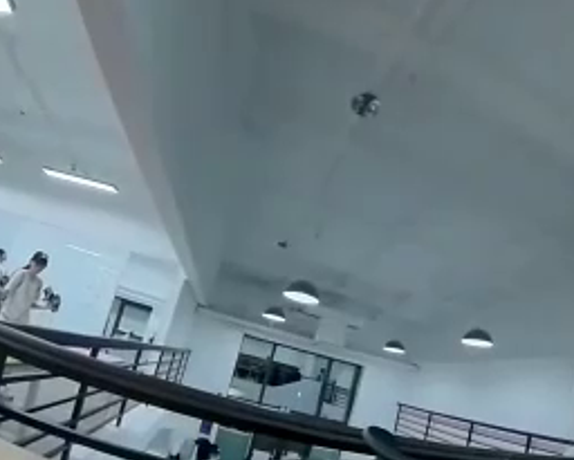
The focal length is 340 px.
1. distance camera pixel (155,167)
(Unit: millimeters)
2181 millimeters
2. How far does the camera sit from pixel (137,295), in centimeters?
524 centimeters
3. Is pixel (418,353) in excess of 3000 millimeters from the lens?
yes
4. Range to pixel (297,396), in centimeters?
620 centimeters
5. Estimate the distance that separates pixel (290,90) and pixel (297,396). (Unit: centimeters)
552 centimeters
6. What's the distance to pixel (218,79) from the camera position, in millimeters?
2681 millimeters
